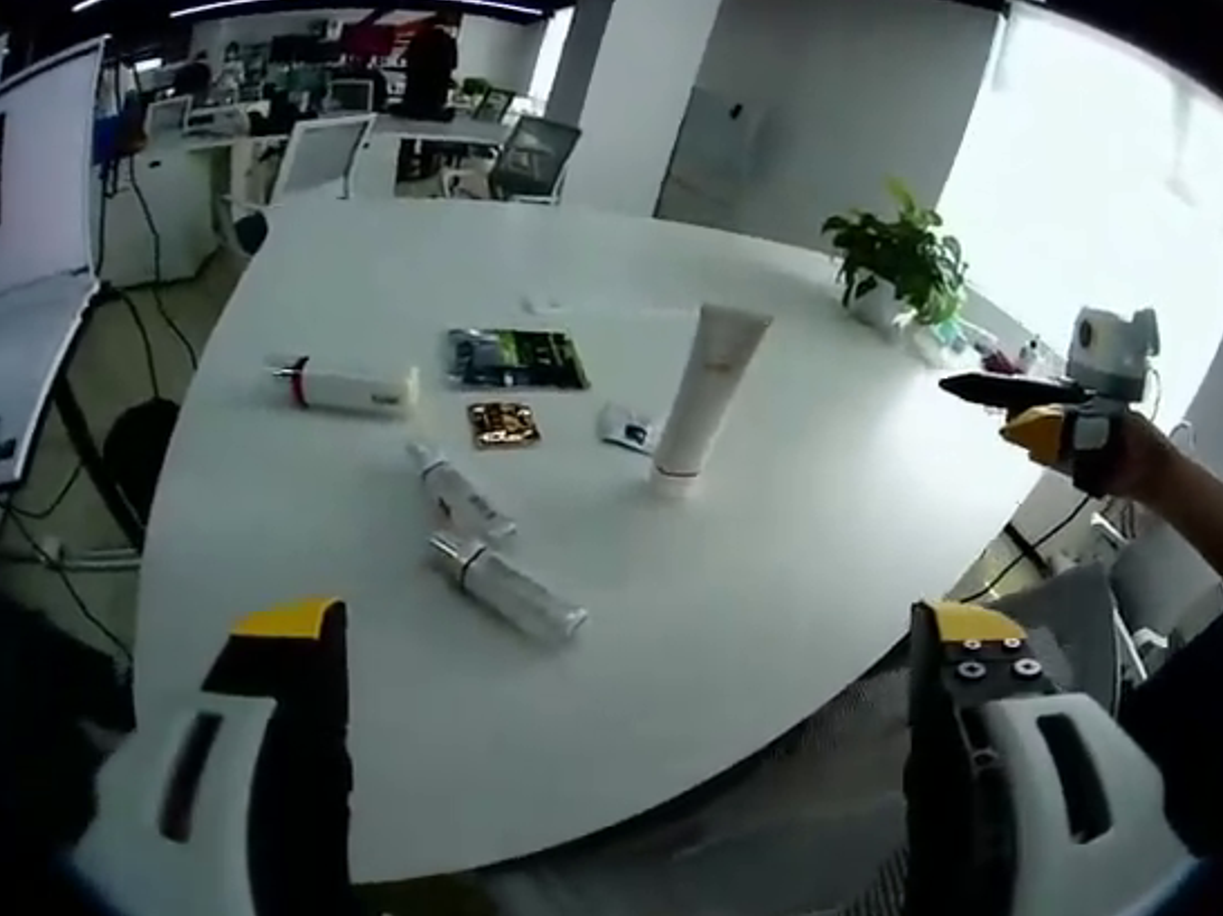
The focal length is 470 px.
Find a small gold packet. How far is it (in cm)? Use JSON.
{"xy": [498, 424], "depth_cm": 44.1}
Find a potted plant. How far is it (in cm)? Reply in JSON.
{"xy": [901, 263], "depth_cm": 94.3}
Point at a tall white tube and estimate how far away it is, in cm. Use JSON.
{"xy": [726, 334], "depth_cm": 33.5}
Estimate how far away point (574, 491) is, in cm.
40.2
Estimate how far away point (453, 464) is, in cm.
38.6
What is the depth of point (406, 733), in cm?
20.1
